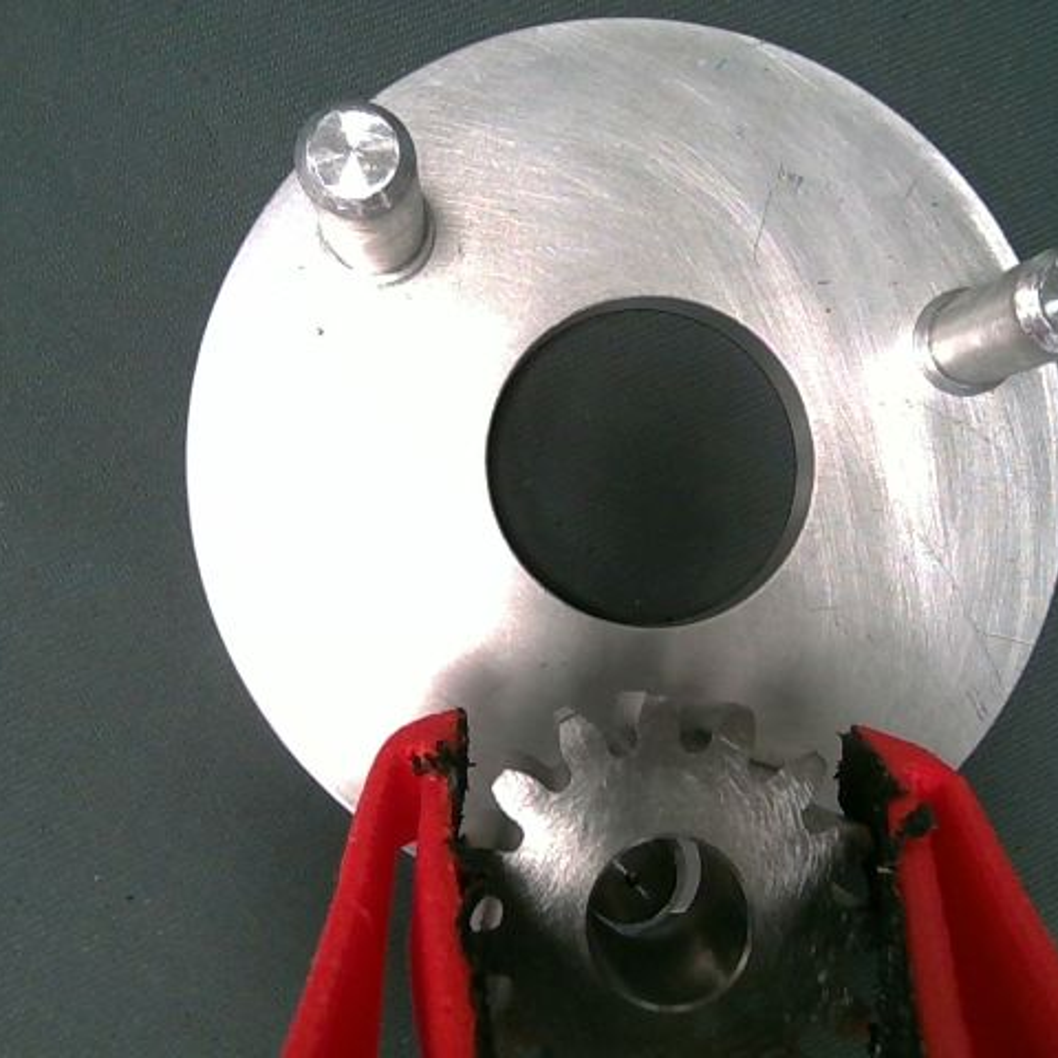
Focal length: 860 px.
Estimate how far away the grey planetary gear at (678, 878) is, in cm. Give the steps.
Actual size: about 3.6 cm
Edges: (477, 878), (858, 878)
Size in the image = 858 - 477 = 381 px
Distance = focal length * actual size / size in the image = 860 * 3.6 / 381 = 8.1 cm
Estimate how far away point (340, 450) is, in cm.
12.3
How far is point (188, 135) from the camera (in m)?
0.13
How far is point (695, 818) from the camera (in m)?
0.08
